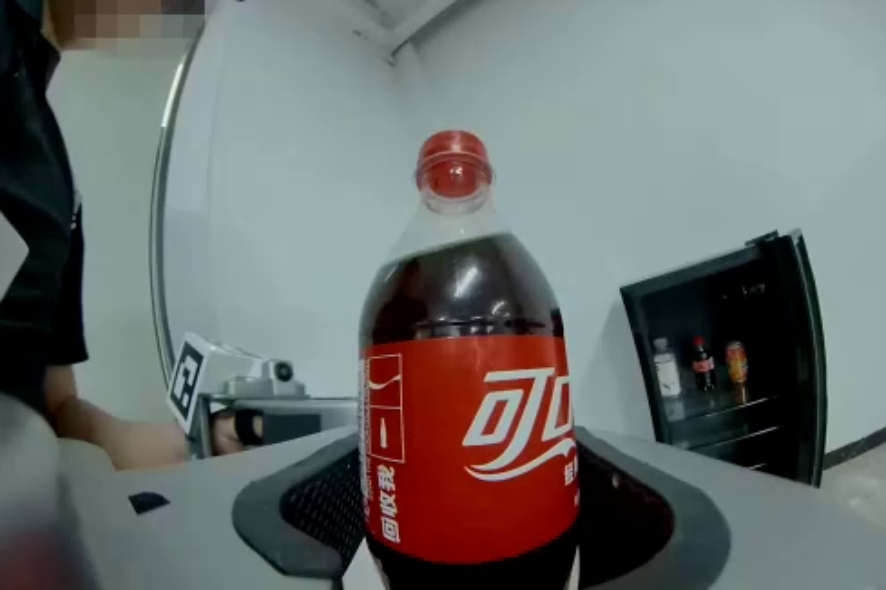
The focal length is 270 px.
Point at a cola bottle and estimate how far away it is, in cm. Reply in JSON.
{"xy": [466, 411], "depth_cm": 7.0}
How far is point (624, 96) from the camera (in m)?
0.85
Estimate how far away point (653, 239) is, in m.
0.85
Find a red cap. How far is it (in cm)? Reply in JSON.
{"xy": [453, 167], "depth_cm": 10.4}
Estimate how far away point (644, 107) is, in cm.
81.9
